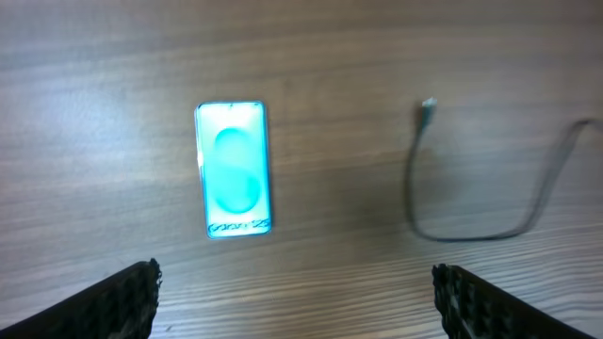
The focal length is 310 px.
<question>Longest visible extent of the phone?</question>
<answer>14.5 centimeters</answer>
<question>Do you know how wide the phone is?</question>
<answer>7.3 centimeters</answer>
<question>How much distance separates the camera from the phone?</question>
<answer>32.2 centimeters</answer>
